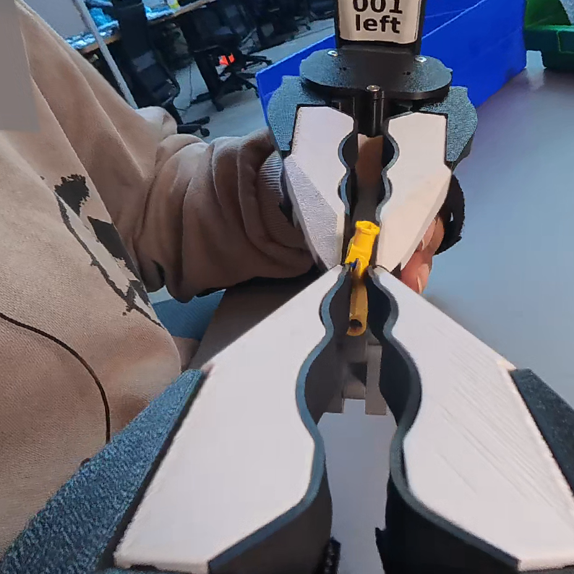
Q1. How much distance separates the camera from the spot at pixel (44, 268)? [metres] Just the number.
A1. 0.265

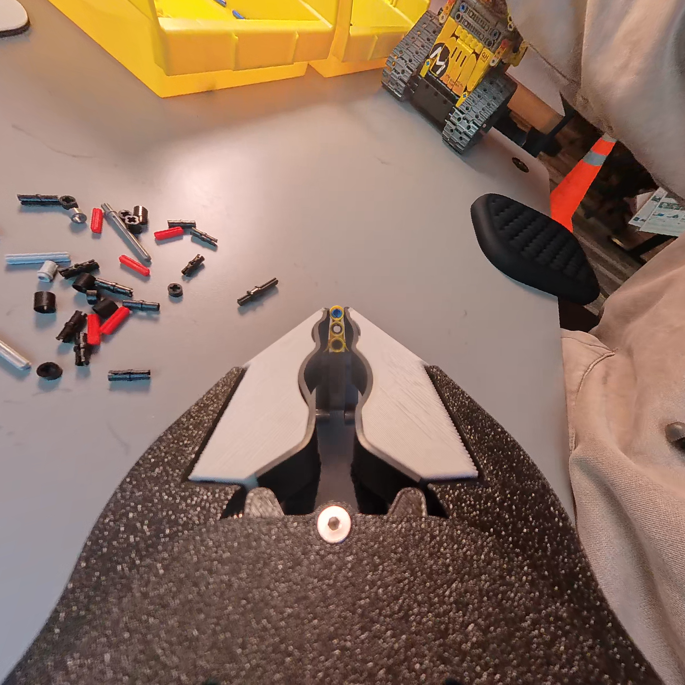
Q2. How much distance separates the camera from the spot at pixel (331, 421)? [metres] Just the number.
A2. 0.167

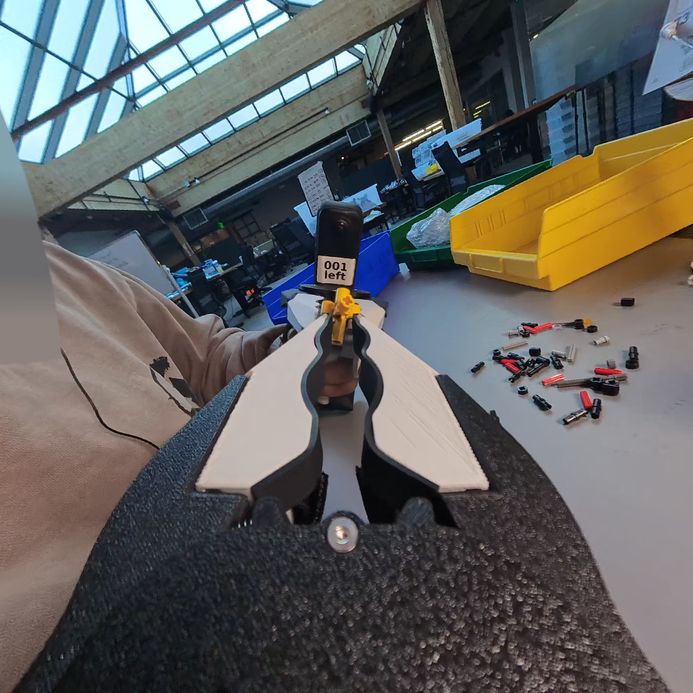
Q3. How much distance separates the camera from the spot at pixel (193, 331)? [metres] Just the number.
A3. 0.402

